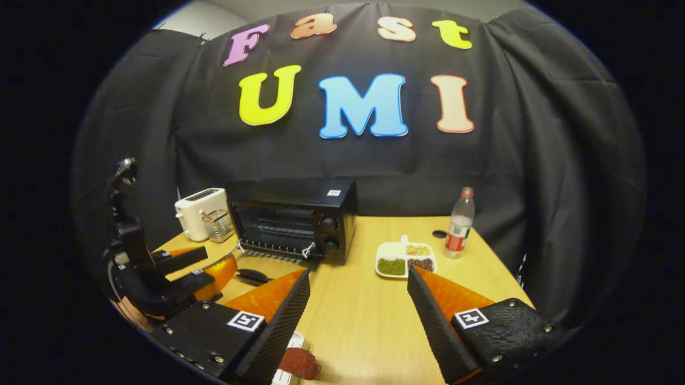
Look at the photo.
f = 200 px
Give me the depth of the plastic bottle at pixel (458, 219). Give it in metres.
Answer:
~0.374 metres.
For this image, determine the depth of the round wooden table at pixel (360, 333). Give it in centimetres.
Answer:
~24.0 centimetres.
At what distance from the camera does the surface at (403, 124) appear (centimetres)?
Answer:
~66.2 centimetres.
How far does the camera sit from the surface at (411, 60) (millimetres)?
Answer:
~590 millimetres.
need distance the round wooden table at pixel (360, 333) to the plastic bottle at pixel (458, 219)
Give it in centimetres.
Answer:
~33.2 centimetres.
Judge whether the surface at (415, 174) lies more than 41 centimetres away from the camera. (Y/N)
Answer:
Y.
